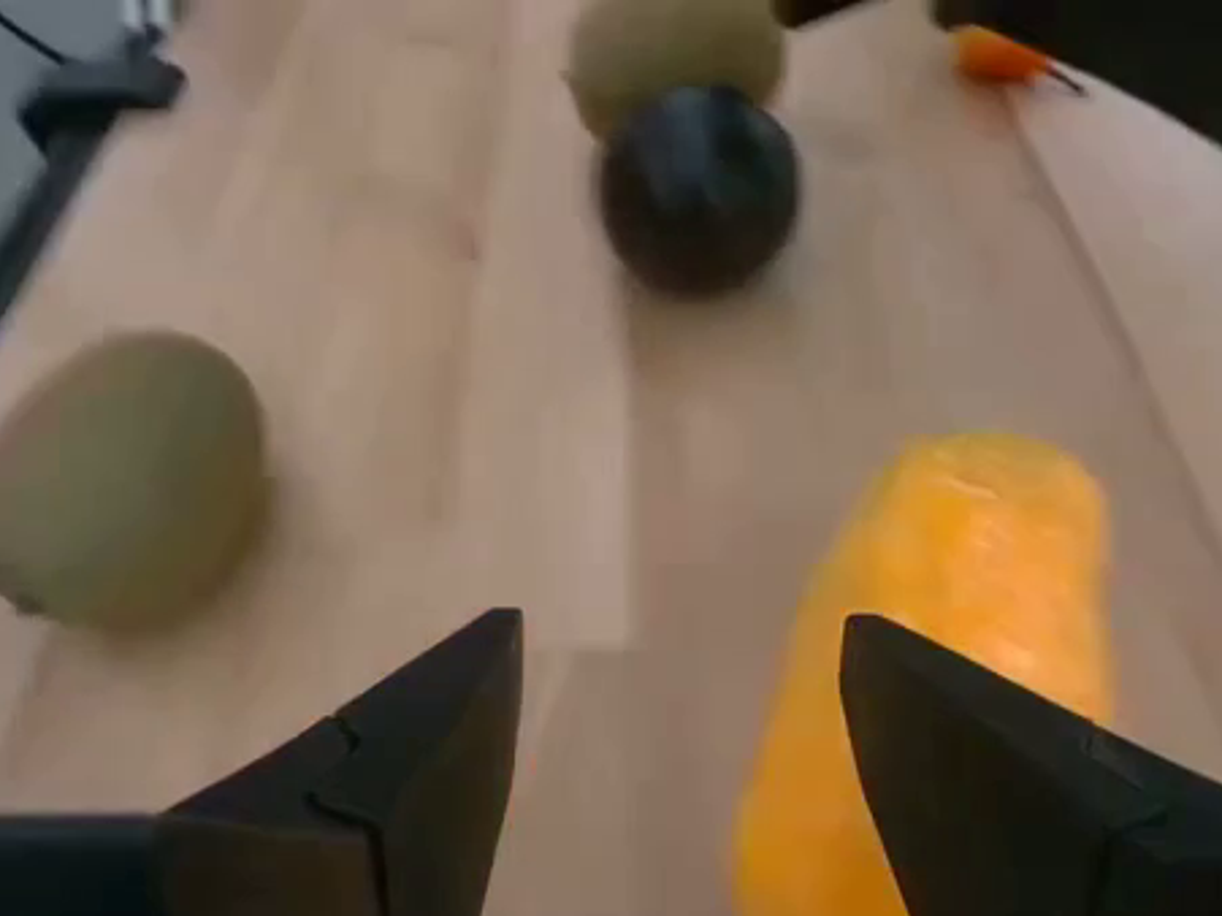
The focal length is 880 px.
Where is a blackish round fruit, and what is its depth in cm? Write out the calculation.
Location: (697, 166)
Edge pixels: (626, 263), (772, 117)
Apparent size = sqrt((772 - 626)^2 + (263 - 117)^2) = 206 px
Actual size: about 5.4 cm
Depth = focal length * actual size / apparent size = 880 * 5.4 / 206 = 23.1 cm
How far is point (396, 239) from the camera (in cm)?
28.6
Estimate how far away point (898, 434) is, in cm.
22.6
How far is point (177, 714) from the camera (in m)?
0.193
